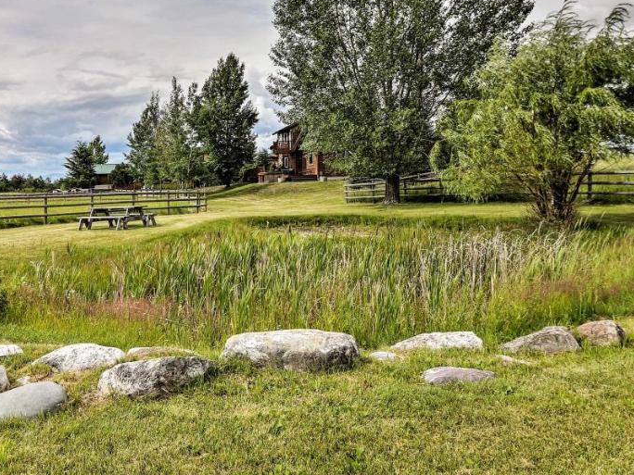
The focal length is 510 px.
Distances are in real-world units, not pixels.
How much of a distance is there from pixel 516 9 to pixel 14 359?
25784mm

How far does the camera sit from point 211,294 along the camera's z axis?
940 cm

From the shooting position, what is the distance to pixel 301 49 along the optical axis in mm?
25418

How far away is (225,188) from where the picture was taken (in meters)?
53.5

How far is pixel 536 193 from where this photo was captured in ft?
54.4

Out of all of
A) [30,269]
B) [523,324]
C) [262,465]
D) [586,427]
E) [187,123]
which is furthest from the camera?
[187,123]

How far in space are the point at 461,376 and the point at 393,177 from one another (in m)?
20.8

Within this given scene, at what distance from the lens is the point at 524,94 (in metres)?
15.6

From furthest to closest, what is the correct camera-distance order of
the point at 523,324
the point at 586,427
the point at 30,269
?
the point at 30,269 → the point at 523,324 → the point at 586,427

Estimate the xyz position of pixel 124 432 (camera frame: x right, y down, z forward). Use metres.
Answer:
(-1.51, 1.53, 3.92)

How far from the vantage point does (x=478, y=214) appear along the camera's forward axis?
67.8ft

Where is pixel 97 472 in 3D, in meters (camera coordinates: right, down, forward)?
(-1.50, 1.61, 3.40)

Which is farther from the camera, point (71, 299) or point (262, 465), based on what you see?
point (71, 299)

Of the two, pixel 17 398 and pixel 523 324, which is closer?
pixel 17 398

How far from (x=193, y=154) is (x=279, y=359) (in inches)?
1726

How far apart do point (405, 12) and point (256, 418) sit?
22.6m

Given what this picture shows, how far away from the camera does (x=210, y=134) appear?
1922 inches

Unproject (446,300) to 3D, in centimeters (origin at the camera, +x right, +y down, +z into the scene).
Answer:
(194, 97, 892)

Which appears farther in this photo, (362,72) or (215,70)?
(215,70)

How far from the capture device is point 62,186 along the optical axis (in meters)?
72.7

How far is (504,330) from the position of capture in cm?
836

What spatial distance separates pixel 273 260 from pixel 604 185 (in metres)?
16.9

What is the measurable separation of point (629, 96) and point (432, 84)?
9.77 metres
